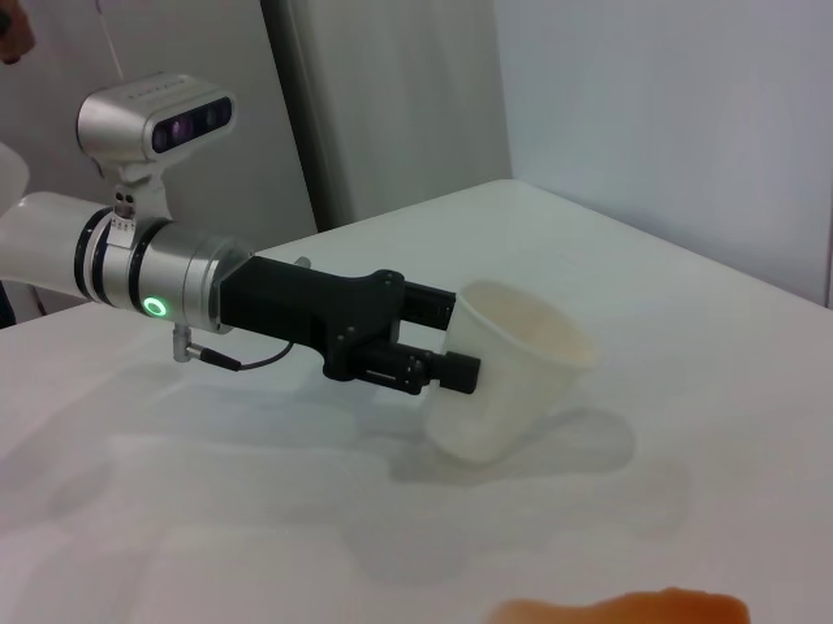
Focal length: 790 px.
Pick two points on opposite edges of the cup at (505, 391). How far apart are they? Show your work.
Physical size ~ 10.1 cm
Opposite edges: (485, 463), (534, 296)
Size in the image = sqrt((534 - 485)**2 + (463 - 296)**2) = 174 px
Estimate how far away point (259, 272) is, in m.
0.42
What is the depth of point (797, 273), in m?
0.59
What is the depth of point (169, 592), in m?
0.41
